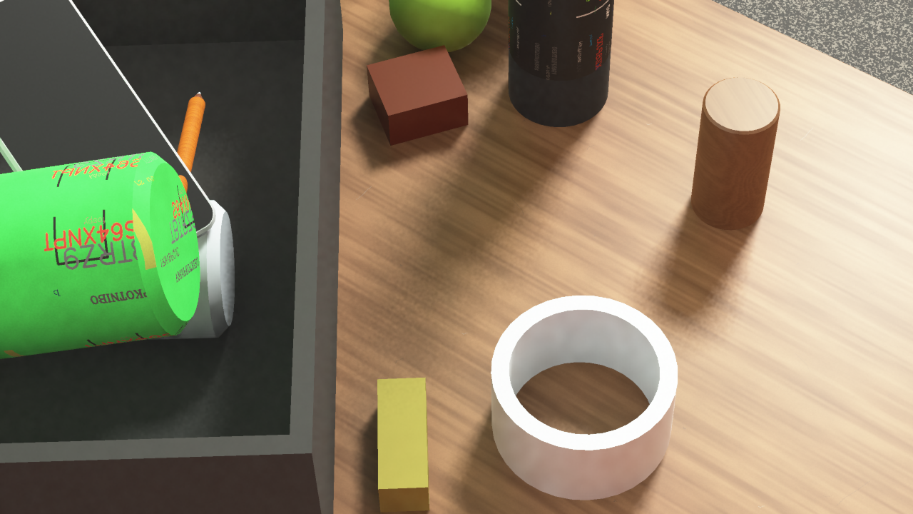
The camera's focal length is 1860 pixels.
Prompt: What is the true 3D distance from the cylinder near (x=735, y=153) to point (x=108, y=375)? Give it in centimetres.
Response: 35.6 cm

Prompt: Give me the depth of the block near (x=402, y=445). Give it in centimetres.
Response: 94.2 cm

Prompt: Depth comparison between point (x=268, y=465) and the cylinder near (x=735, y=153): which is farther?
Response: the cylinder near (x=735, y=153)

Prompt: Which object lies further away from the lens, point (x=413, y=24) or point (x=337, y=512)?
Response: point (x=413, y=24)

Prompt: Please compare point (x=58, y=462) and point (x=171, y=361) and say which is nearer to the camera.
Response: point (x=58, y=462)

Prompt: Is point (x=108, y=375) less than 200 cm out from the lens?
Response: yes

